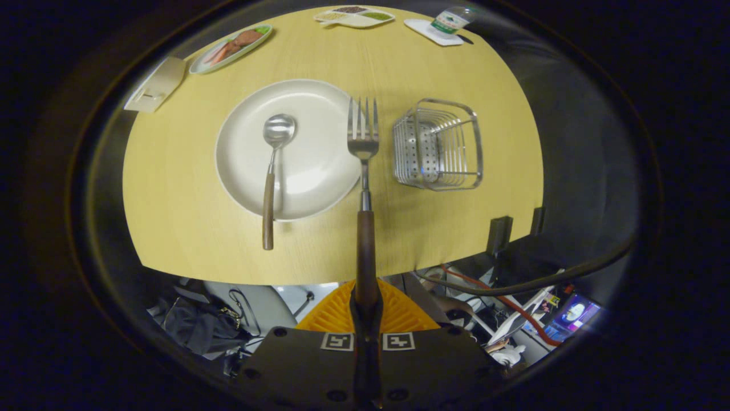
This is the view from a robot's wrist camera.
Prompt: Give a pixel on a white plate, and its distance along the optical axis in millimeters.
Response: column 320, row 108, 213 millimeters

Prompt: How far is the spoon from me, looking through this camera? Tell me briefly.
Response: Maybe 203 millimeters.

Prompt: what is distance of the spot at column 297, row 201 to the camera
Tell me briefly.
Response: I'd say 237 millimeters.

